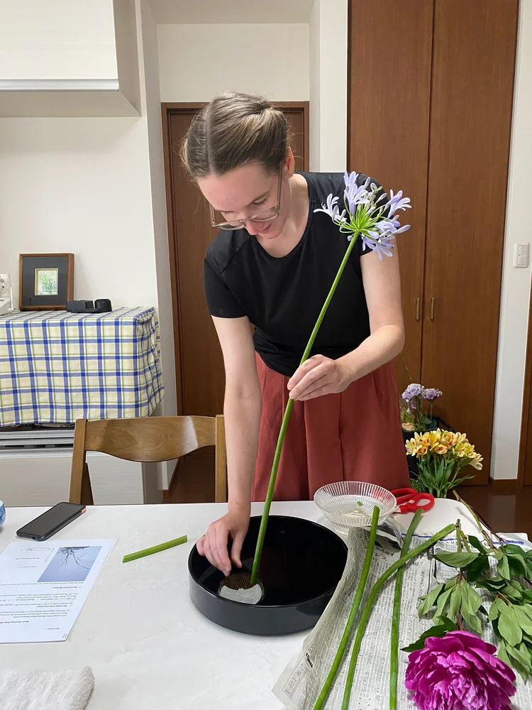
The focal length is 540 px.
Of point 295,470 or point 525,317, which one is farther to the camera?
point 525,317

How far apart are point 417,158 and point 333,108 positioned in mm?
481

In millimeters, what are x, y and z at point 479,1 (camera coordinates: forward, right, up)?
(2545, 1010, 1672)

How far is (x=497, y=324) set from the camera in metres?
2.83

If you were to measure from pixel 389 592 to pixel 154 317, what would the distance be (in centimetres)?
213

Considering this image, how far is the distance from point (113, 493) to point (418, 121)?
2269 mm

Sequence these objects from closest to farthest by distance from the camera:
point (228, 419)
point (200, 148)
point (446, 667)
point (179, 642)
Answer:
1. point (446, 667)
2. point (179, 642)
3. point (200, 148)
4. point (228, 419)

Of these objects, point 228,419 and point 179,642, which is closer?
point 179,642

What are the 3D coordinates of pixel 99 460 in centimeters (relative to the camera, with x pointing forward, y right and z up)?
(236, -73, -46)

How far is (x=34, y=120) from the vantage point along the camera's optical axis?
2637mm

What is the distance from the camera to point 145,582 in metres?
0.87

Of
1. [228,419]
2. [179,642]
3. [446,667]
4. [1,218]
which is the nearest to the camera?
[446,667]

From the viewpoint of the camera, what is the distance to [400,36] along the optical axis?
2555 millimetres

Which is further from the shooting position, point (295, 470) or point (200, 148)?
point (295, 470)

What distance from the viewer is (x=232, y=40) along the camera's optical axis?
2969 millimetres

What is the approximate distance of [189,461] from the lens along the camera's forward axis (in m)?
3.38

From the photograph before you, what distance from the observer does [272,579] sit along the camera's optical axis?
82 cm

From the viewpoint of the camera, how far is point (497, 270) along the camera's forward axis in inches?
109

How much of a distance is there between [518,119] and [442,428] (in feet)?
5.14

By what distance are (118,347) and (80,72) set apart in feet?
3.66

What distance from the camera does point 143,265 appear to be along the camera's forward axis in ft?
9.09

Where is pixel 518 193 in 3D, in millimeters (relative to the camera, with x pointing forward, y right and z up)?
(2684, 1263, 806)

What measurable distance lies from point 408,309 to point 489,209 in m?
0.63
